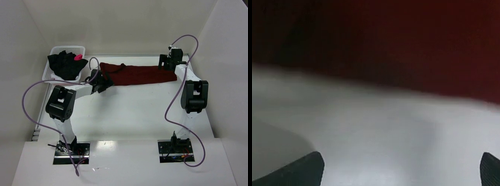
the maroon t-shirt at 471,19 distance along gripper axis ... 7.7 cm.
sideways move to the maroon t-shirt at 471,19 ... Right 4.1 cm.
